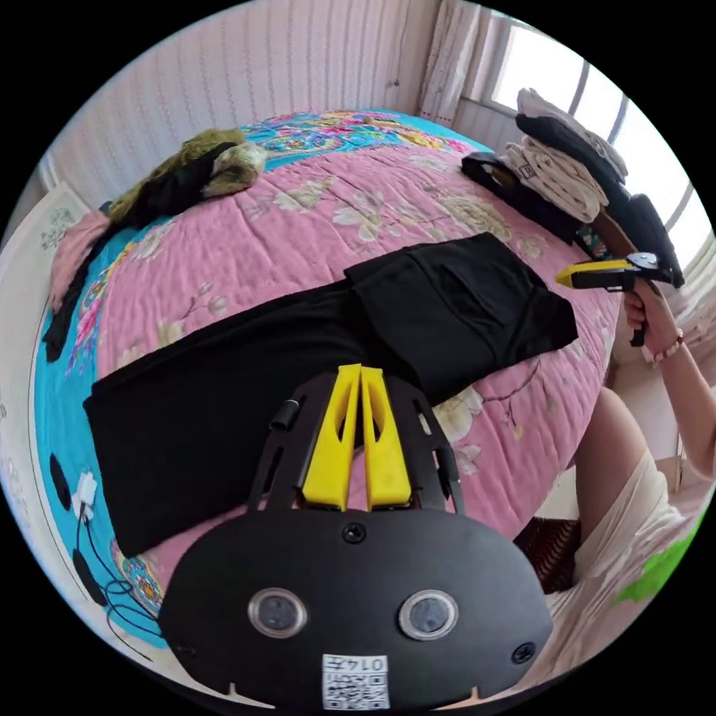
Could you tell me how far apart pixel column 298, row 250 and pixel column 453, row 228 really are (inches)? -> Looks like 12.9 inches.
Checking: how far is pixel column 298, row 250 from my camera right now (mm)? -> Depth: 306 millimeters.
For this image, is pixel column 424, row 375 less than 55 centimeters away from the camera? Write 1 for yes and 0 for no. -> 1
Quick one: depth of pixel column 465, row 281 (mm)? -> Maybe 280 millimeters.
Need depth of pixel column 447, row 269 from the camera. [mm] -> It's 288 millimeters away.
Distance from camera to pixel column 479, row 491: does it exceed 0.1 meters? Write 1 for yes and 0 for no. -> 1
